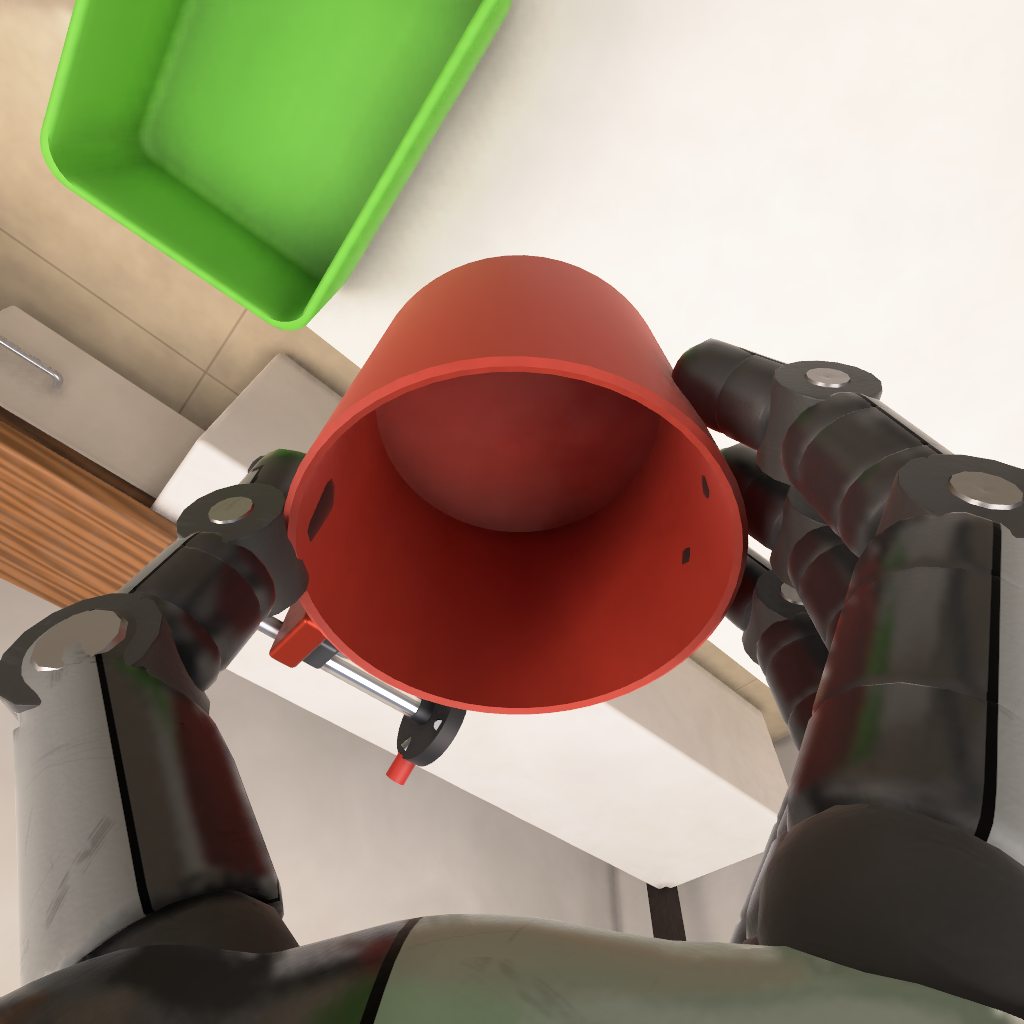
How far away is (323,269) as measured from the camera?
50.1 centimetres

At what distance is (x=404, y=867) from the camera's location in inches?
69.80

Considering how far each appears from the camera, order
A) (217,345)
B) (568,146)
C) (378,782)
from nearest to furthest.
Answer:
1. (568,146)
2. (217,345)
3. (378,782)

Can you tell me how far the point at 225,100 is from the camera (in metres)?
0.435

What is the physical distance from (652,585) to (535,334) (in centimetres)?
7.6

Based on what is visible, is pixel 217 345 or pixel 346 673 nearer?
pixel 346 673

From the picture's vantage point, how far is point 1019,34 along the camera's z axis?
1.330 ft

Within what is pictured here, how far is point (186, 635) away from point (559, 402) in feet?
0.365

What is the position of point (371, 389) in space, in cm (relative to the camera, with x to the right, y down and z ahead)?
(-2.3, -2.0, 10.0)

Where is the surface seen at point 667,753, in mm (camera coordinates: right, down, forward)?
(385, 598, 1504)

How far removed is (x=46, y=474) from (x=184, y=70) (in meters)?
0.843

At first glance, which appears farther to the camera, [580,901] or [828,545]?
[580,901]

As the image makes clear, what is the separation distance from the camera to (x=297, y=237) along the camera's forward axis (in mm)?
488

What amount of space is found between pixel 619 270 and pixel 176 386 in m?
1.280

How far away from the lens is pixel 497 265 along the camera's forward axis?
0.146m

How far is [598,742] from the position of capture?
1487mm

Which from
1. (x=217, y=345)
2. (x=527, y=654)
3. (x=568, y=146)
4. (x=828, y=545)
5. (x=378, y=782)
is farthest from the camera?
(x=378, y=782)

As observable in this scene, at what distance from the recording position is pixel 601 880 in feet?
7.512

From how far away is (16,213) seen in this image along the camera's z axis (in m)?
1.218

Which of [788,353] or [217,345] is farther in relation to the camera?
[217,345]

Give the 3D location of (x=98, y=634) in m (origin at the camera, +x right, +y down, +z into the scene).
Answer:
(-0.058, 0.017, 0.086)

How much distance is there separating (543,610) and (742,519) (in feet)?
0.237

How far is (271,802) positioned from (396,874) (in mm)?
426
